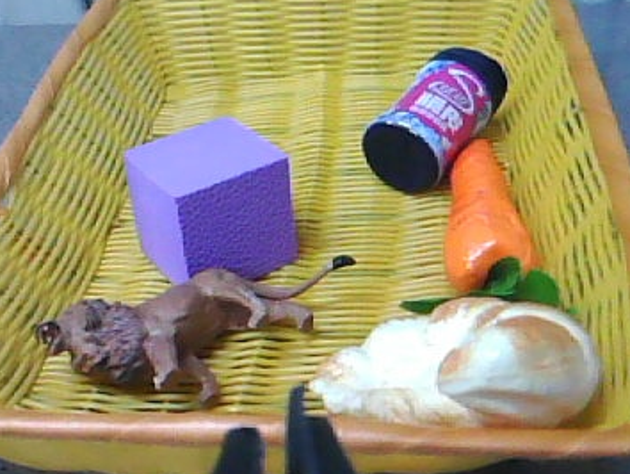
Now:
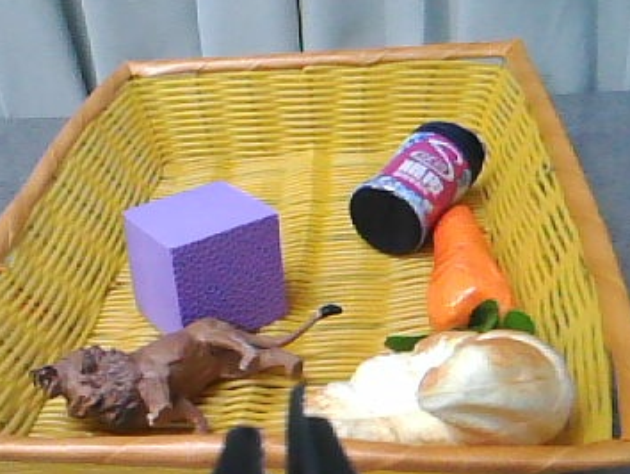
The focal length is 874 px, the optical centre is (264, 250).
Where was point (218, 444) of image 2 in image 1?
[223, 425]
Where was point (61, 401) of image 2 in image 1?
[64, 357]
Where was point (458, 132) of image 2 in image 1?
[479, 60]
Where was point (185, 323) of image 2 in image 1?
[192, 273]
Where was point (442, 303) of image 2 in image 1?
[459, 256]
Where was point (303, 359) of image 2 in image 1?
[314, 310]
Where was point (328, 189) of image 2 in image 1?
[340, 117]
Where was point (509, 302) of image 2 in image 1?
[530, 256]
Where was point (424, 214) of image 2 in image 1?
[441, 152]
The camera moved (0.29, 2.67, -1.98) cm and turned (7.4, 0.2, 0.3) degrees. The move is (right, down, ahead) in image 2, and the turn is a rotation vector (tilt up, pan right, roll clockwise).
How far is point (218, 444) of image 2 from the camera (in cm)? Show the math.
Match in image 1: (223, 425)
Lens distortion: small
With the camera's turn undone = (223, 425) rotated by (-7.4, -0.2, -0.3) degrees = (220, 546)
Shift in y = 546 - 444 = 102 px
Pixels from centre = 546 - 250 = 296 px
Depth = (focal length × move down - pixels from centre × move ahead) / shift = (874 × 2.67 - 296 × (-1.98)) / 102 = (2333.58 - (-586.08)) / 102 = 2919.66 / 102 = 28.6 cm
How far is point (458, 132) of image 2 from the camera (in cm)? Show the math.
Match in image 1: (479, 60)
Lens distortion: small
With the camera's turn undone = (479, 60) rotated by (-7.4, -0.2, -0.3) degrees = (471, 175)
Shift in y = 175 - 132 = 43 px
Pixels from centre = 175 - 250 = -75 px
Depth = (focal length × move down - pixels from centre × move ahead) / shift = (874 × 2.67 - (-75) × (-1.98)) / 43 = (2333.58 - 148.5) / 43 = 2185.08 / 43 = 50.8 cm
